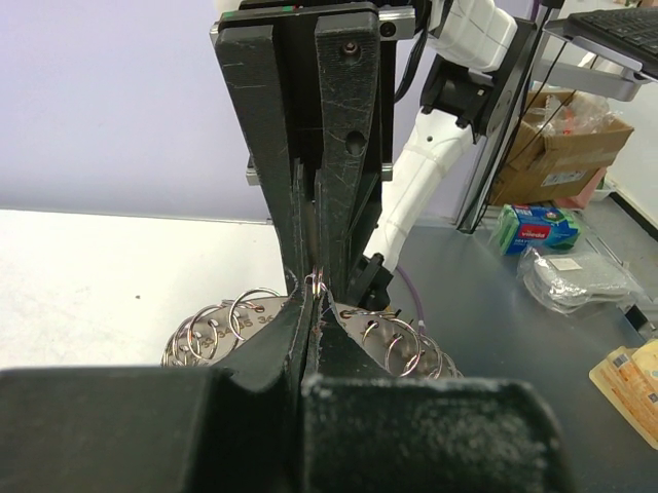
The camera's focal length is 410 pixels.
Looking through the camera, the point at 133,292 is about 23.5 inches away.
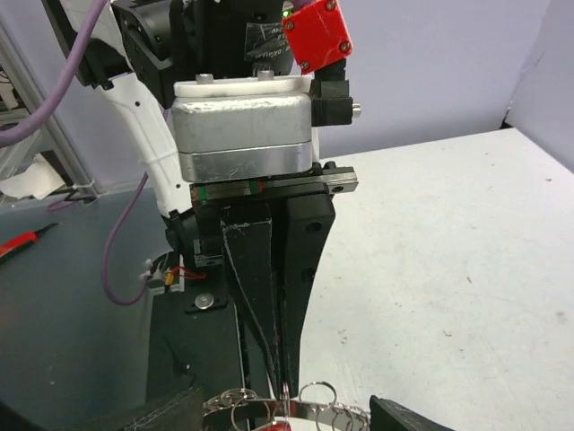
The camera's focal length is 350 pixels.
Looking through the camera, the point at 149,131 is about 18.0 inches away.
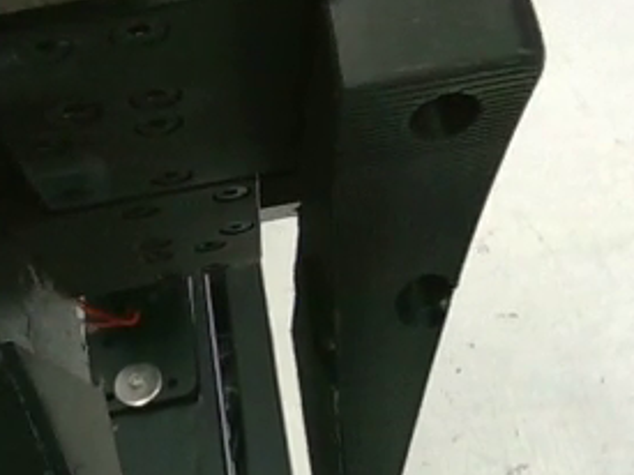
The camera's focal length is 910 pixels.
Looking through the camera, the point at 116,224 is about 5.2 inches away.
